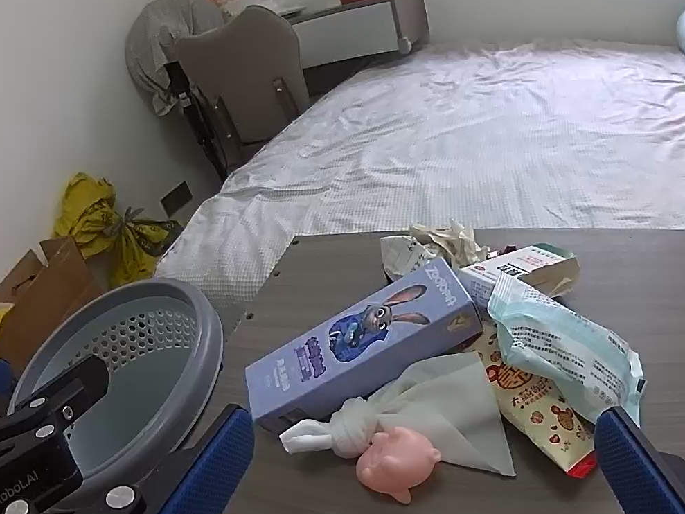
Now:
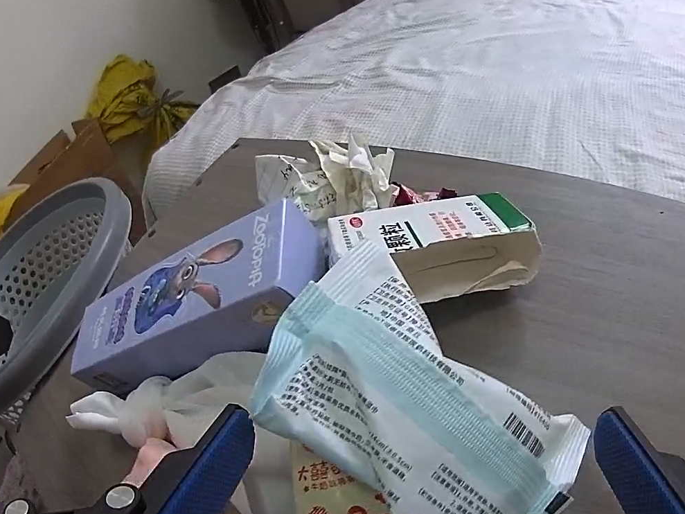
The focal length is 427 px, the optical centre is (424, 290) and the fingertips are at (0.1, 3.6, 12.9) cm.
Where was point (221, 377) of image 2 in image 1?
[419, 378]
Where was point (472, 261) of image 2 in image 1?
[547, 281]
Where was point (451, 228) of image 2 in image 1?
[536, 262]
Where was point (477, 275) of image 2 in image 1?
[551, 288]
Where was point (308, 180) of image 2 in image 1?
[428, 250]
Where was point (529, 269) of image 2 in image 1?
[573, 281]
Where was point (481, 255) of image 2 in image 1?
[551, 277]
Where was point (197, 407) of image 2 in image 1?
[405, 404]
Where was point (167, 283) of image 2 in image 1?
[361, 324]
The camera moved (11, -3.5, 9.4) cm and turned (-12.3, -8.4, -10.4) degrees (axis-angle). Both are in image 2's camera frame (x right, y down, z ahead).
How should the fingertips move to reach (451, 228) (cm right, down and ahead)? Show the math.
Same point in image 1: (536, 262)
Lens distortion: small
With the camera's turn undone = (536, 262) rotated by (12.3, 8.4, 10.4) degrees = (623, 192)
Shift in x = 623 - 451 = 172 px
Pixels from centre = 623 - 424 = 199 px
Depth = (focal length * move right - pixels from centre * move ahead) / shift = (427 * 11 - 199 * 9.4) / 172 = (4697 - 1870.6) / 172 = 2826.4 / 172 = 16.4 cm
Right of the camera = (x - centre x) * depth / focal length = (451 - 424) * 16.4 / 427 = 1.0 cm
Down from the camera = (y - centre y) * depth / focal length = (228 - 290) * 16.4 / 427 = -2.4 cm
From the fingertips = (right, down, depth) - fingertips = (1.0, -2.4, 16.4) - (0.1, 3.6, 12.9) = (0.9, -6.0, 3.5) cm
If I closed now, would that point be between the fingertips? no
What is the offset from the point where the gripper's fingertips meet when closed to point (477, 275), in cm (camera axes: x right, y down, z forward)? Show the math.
Same point in image 1: (551, 288)
Lens distortion: small
With the camera's turn undone = (551, 288) rotated by (12.3, 8.4, 10.4) degrees = (633, 223)
Shift in x = 633 - 477 = 156 px
Pixels from centre = 633 - 424 = 209 px
Depth = (focal length * move right - pixels from centre * move ahead) / shift = (427 * 11 - 209 * 9.4) / 156 = (4697 - 1964.6) / 156 = 2732.4 / 156 = 17.5 cm
Right of the camera = (x - centre x) * depth / focal length = (477 - 424) * 17.5 / 427 = 2.2 cm
Down from the camera = (y - centre y) * depth / focal length = (275 - 290) * 17.5 / 427 = -0.6 cm
From the fingertips = (right, down, depth) - fingertips = (2.2, -0.6, 17.5) - (0.1, 3.6, 12.9) = (2.1, -4.2, 4.6) cm
If I closed now, would that point be between the fingertips? no
